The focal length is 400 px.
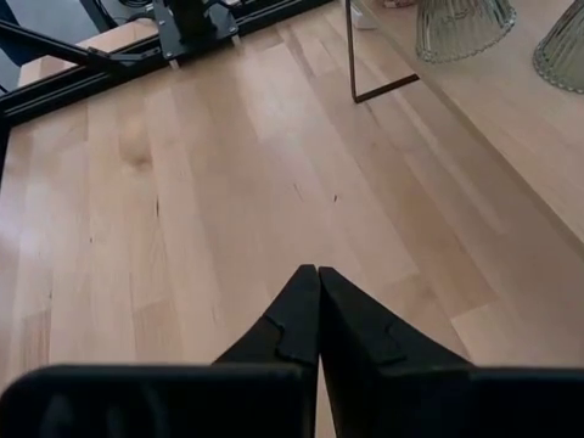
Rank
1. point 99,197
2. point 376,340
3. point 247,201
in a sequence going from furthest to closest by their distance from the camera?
point 99,197 → point 247,201 → point 376,340

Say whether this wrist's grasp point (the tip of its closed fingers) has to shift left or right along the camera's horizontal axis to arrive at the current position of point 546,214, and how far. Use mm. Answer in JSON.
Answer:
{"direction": "right", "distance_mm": 140}

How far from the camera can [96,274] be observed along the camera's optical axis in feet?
1.442

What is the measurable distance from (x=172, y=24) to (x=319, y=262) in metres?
0.498

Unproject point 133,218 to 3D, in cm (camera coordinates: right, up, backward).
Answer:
(-19.4, 0.1, -47.3)

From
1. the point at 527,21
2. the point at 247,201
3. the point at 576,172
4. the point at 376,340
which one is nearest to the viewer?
the point at 376,340

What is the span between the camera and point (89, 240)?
18.44 inches

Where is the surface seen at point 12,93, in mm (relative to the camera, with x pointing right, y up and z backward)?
(-473, 213, -646)

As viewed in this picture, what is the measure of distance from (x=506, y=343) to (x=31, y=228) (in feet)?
1.811

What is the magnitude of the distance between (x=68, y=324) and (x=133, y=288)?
0.252 feet

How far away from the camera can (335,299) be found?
0.084 m

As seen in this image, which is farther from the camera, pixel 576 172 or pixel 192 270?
pixel 192 270

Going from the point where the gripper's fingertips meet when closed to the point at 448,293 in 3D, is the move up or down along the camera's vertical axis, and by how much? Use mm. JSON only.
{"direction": "down", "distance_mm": 48}

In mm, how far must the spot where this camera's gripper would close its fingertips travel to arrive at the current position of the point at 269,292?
284

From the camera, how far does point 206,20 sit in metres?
0.614

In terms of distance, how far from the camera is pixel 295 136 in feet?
1.619

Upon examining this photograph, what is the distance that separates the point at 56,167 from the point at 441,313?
21.23 inches

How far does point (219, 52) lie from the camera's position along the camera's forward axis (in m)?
0.627

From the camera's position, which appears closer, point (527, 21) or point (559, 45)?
point (559, 45)

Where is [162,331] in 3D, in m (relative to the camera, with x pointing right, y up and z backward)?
(-0.129, -0.112, -0.386)

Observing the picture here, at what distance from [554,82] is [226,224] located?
1.051 ft

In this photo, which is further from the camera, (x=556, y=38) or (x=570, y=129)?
(x=556, y=38)

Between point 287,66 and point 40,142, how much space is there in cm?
39.8

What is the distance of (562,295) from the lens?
13.11 inches

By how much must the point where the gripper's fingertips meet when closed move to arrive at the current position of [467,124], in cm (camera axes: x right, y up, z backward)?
(11.4, 8.3, -16.4)

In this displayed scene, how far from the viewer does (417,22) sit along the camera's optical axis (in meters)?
0.323

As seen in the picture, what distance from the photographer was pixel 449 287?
1.164ft
